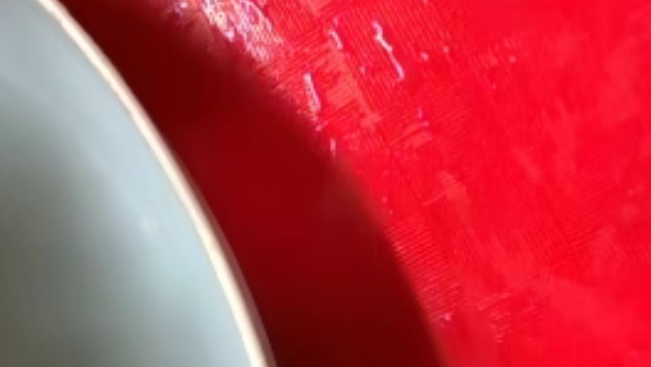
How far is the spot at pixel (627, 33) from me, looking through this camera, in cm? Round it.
9 cm
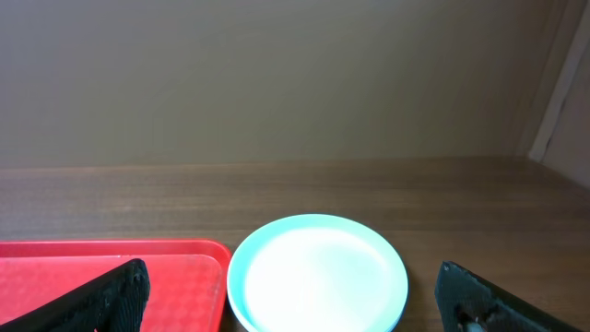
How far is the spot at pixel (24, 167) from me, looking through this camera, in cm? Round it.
60 cm
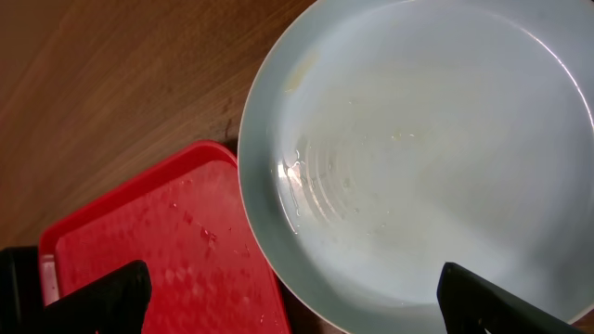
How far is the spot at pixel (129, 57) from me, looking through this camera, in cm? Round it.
31 cm
